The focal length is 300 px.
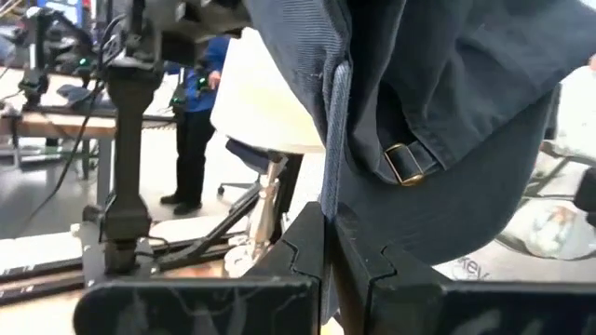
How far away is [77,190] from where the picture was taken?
7.206 ft

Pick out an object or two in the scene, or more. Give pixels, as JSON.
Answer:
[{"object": "brass buckle", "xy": [408, 160]}, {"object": "cap", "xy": [438, 84]}]

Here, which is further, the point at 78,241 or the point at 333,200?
the point at 78,241

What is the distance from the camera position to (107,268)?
1.923ft

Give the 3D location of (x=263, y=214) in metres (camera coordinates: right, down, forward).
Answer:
(-0.079, 0.096, 0.647)

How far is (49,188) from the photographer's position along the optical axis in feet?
6.96

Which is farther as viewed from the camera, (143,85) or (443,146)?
(143,85)

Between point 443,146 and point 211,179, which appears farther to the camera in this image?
point 211,179

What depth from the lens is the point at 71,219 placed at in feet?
6.18

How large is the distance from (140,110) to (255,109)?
205mm

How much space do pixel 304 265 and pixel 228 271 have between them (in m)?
0.66

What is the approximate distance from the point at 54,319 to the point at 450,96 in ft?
2.15

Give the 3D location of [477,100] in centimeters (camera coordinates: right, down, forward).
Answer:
(10.3, -4.1, 17.5)

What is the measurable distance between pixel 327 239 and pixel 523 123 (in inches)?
6.54

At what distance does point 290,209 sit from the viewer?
0.84 meters

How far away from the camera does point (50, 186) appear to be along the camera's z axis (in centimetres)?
214.7

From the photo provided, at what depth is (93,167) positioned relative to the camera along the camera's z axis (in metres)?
2.52

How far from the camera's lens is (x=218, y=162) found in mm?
3212
